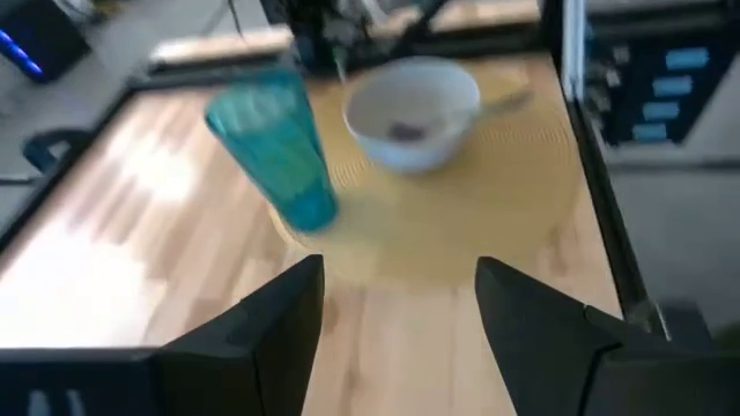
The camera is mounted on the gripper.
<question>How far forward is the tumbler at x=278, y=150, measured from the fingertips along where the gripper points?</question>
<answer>The forward distance from the fingertips along the gripper's pointing direction to the tumbler at x=278, y=150 is 21.6 centimeters.</answer>
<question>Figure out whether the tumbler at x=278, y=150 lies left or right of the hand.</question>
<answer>With respect to the fingers, the tumbler at x=278, y=150 is located on the left.</answer>
